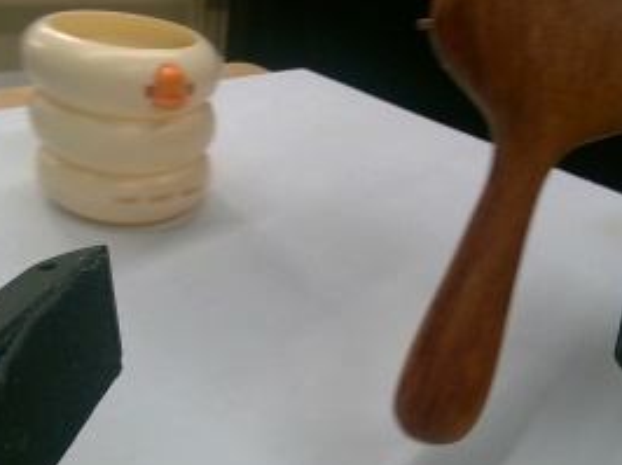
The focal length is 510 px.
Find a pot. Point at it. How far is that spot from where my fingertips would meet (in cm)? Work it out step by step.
Where the fingertips would meet: pixel (358, 264), depth ≈ 11.2 cm
Pot: pixel (122, 115), depth ≈ 25.8 cm
Forward = object depth - fingertip depth = 25.8 - 11.2 = 14.6 cm
Right of the fingertips ≈ -10.7 cm
Down from the fingertips ≈ -7.3 cm
Total distance = sqrt(forward^2 + right^2 + down^2) = sqrt(14.6^2 + (-10.7)^2 + (-7.3)^2) = 19.5 cm
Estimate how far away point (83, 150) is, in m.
0.266
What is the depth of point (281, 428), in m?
0.203
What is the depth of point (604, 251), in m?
0.377
